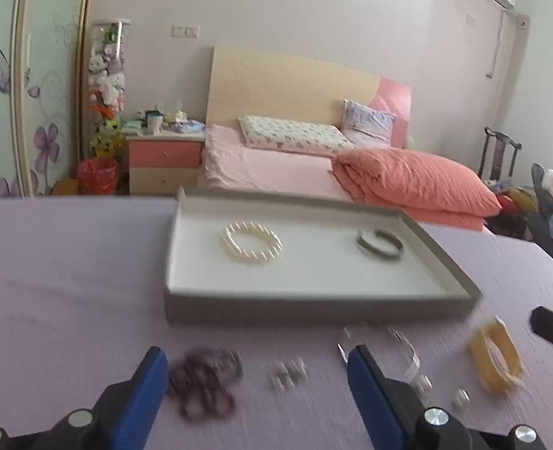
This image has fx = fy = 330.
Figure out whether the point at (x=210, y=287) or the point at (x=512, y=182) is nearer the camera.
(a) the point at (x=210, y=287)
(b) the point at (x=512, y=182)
a
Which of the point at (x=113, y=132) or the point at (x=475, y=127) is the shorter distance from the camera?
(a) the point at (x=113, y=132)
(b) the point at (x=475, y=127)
a
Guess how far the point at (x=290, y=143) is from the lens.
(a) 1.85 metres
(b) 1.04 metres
a
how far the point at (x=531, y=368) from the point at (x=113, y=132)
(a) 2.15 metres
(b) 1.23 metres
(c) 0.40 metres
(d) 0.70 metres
a
